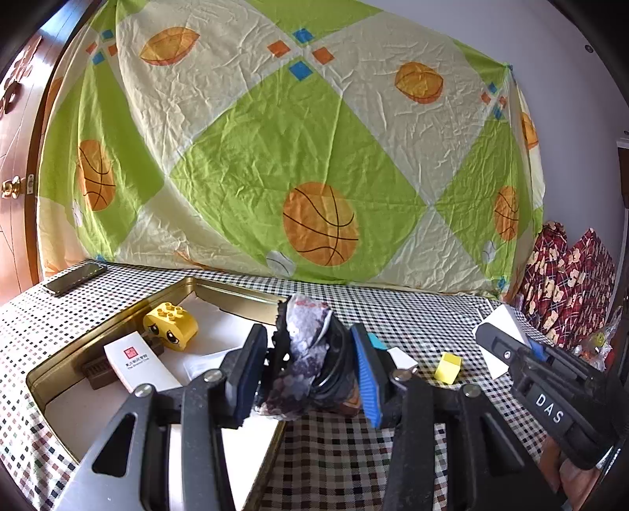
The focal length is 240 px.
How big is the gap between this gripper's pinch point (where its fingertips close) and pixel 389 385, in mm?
64

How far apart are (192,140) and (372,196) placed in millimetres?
368

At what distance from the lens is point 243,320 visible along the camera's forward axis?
32.5cm

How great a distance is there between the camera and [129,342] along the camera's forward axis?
167 millimetres

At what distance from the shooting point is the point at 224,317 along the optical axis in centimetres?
32.2

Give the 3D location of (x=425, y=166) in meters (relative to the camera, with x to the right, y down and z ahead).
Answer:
(0.258, -0.224, 0.445)

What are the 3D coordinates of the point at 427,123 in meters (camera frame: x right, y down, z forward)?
(0.268, -0.324, 0.415)

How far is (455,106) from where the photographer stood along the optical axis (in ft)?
1.33

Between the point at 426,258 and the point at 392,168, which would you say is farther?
the point at 426,258

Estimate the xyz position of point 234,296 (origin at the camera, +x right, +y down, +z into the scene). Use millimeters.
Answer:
(-104, 39, 328)

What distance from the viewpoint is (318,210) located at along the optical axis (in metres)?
0.45

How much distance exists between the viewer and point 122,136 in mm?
337

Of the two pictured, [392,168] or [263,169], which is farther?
[392,168]

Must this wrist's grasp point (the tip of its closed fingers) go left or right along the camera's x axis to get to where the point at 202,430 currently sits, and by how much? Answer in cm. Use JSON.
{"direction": "left", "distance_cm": 2.9}

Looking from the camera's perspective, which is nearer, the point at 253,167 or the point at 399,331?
the point at 399,331

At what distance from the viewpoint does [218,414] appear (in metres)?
0.06

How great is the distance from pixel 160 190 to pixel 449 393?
0.53 meters

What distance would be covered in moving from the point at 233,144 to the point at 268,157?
2.82 inches

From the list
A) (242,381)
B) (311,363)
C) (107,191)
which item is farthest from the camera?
(107,191)

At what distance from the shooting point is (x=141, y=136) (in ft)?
1.15

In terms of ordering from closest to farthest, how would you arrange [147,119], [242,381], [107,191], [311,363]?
[242,381], [311,363], [147,119], [107,191]

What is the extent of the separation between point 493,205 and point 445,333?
41.0cm

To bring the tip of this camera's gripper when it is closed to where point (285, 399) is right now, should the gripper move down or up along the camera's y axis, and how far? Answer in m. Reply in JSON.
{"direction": "down", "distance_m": 0.025}

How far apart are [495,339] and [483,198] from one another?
53.7 cm

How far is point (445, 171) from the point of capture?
0.45 metres

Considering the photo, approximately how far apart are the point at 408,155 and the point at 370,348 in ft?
1.54

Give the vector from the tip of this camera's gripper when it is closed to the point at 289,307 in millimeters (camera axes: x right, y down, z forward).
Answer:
(-9, -14, 0)
